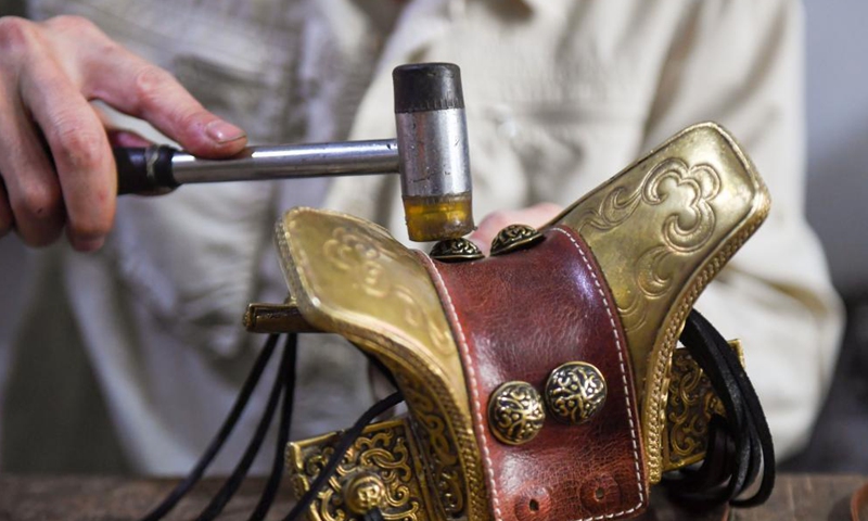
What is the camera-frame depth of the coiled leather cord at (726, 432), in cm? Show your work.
Edge pixels: (703, 316), (681, 506)
Real span parallel to the image plane ~ 7.8 cm
Apparent span = sqrt((703 - 681)**2 + (506 - 316)**2) = 191 px
Focal length ~ 2300 px
Distance from the camera = focal length * real span / apparent span = 2300 * 7.8 / 191 = 93.9 cm
